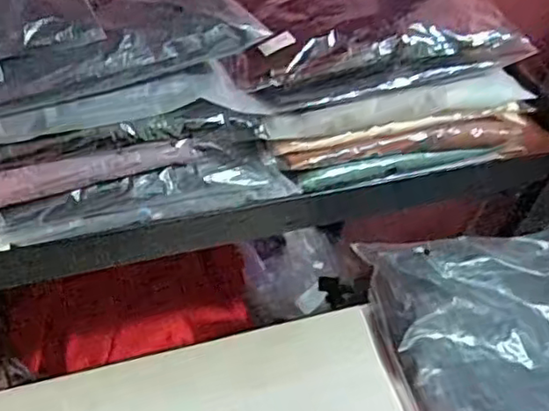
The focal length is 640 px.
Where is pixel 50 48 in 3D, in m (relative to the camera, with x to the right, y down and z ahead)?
(-0.167, -0.117, 0.461)

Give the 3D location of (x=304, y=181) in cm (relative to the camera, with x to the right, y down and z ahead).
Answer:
(2.8, -2.2, 61.7)

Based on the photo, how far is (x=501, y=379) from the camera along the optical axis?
2.448 ft

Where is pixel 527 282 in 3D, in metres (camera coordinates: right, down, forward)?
(0.298, 0.093, 0.805)

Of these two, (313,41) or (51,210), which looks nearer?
(51,210)

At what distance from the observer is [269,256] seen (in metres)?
1.253

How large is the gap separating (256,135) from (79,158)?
6.10 inches

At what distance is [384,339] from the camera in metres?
0.754

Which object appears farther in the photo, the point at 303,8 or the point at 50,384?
the point at 50,384

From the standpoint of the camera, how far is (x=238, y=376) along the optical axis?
2.362ft

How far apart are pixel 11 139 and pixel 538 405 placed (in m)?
0.619

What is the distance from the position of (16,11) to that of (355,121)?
310 millimetres

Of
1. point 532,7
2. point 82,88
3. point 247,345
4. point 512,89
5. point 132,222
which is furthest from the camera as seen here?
point 532,7

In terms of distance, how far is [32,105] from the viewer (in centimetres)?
46.7

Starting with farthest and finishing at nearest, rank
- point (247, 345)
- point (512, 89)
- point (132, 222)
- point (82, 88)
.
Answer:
point (247, 345)
point (512, 89)
point (132, 222)
point (82, 88)

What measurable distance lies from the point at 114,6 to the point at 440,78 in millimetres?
305

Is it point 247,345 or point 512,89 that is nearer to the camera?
point 512,89

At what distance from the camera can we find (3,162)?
48.5cm

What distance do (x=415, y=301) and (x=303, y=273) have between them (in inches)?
20.22

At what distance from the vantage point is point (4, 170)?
0.489 meters

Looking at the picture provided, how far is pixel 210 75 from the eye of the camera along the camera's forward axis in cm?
55.4

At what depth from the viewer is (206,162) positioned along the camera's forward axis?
1.835 ft

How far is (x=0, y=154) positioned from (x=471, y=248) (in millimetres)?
565
